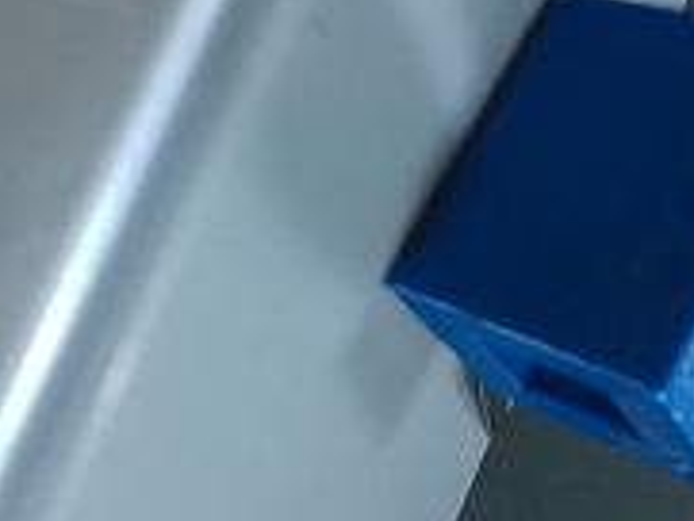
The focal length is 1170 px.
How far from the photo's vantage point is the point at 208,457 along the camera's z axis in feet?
0.427

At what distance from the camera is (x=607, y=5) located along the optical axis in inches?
6.40

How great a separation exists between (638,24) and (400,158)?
41 mm

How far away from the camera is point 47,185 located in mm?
95

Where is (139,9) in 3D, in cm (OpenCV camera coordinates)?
(-1.7, -2.1, 9.5)

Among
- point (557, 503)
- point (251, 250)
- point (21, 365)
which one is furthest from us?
point (557, 503)

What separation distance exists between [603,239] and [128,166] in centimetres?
7.1

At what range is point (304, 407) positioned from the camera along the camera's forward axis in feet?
0.492

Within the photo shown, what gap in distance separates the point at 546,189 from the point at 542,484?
272 mm

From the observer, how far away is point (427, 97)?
0.472 ft

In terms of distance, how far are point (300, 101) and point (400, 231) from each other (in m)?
0.044

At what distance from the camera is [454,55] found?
0.146 meters

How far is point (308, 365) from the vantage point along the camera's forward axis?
0.145 m

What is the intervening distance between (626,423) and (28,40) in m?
0.107

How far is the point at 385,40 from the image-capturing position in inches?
4.97

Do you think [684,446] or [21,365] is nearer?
[21,365]

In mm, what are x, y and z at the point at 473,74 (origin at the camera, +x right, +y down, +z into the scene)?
(17, -25, 155)

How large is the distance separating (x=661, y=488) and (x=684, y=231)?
0.882 feet

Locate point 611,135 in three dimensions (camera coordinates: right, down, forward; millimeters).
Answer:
(35, -16, 154)

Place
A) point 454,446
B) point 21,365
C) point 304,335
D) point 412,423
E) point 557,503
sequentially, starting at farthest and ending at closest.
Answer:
point 557,503 > point 454,446 > point 412,423 > point 304,335 > point 21,365

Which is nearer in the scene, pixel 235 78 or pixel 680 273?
pixel 235 78

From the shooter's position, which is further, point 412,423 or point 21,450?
point 412,423

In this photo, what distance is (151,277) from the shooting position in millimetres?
105
